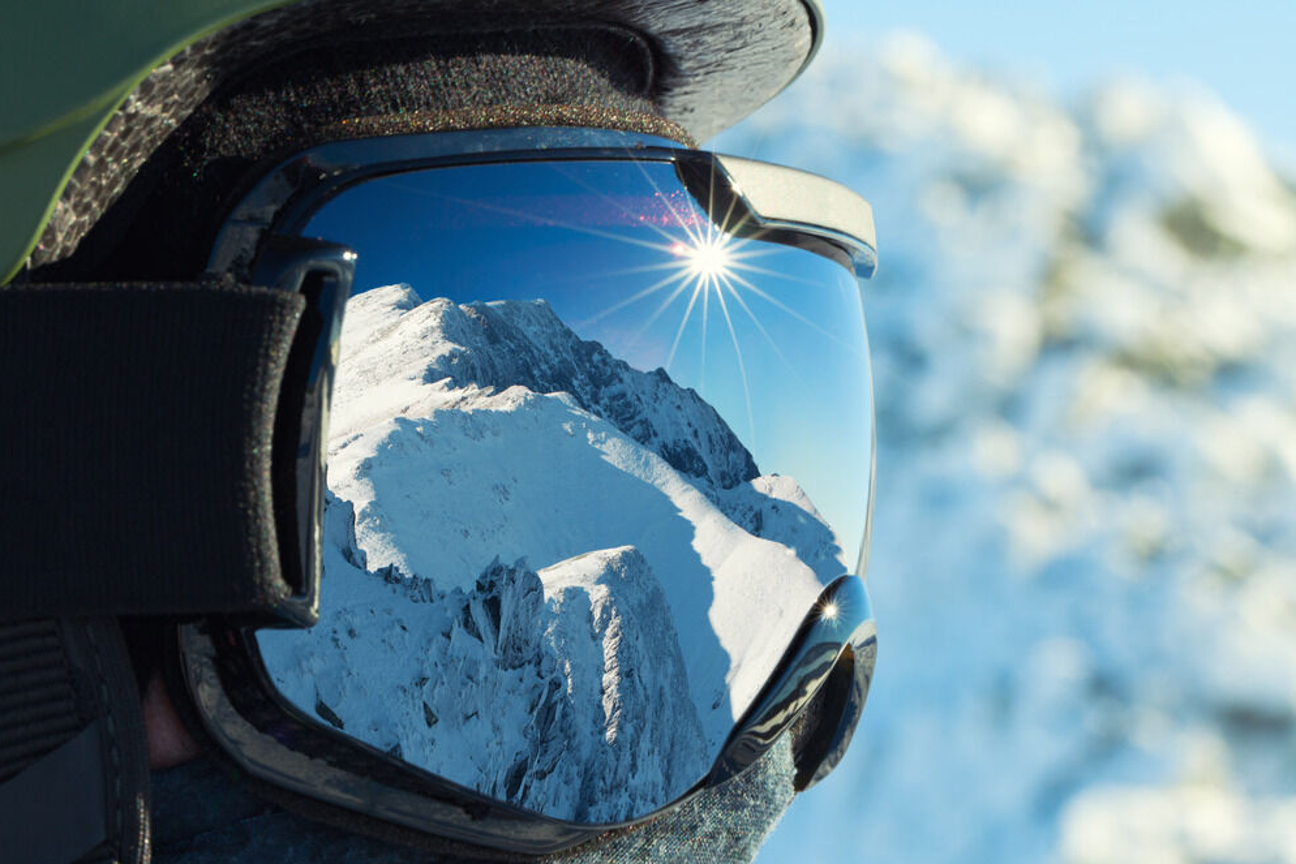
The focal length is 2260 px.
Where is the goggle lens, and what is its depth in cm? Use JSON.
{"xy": [571, 478], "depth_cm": 34.7}
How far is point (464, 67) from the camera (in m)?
0.35
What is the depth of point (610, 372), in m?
0.35
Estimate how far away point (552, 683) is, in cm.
34.4
